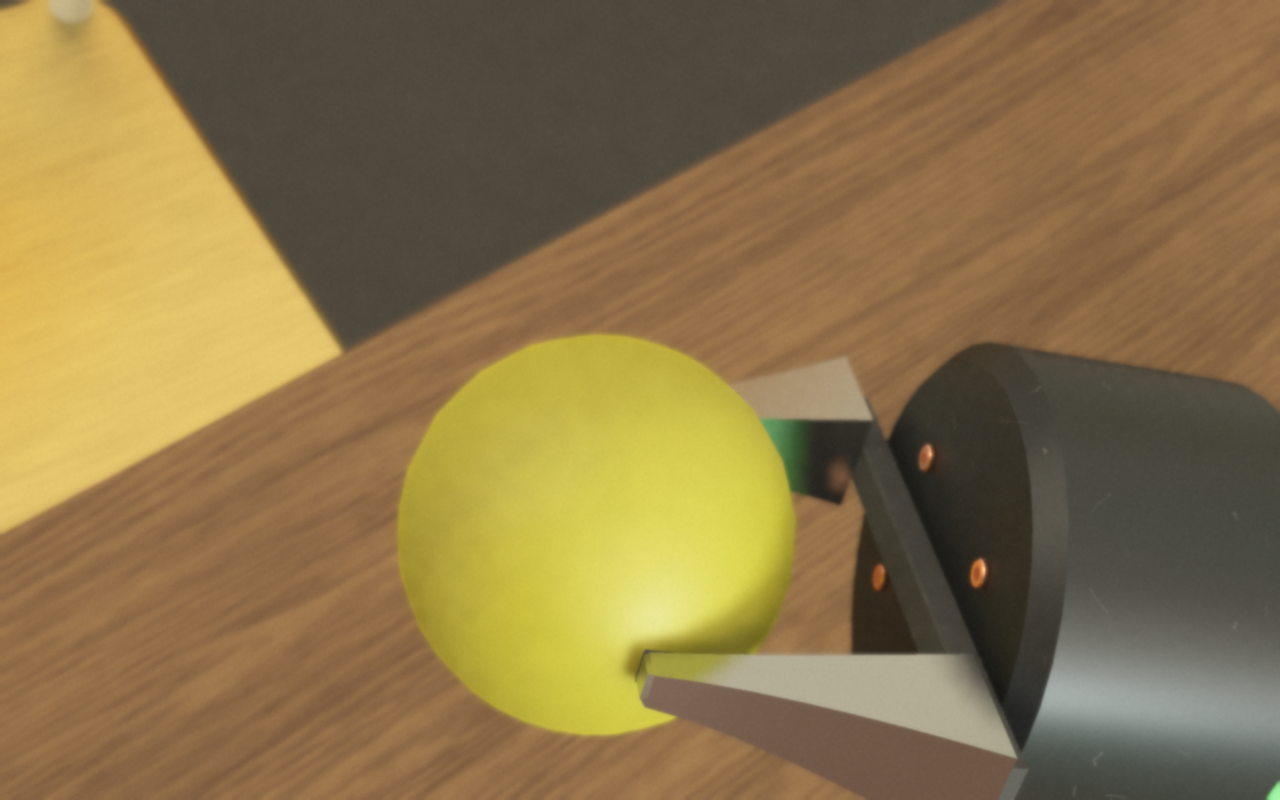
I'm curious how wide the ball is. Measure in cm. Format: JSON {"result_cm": 6.4}
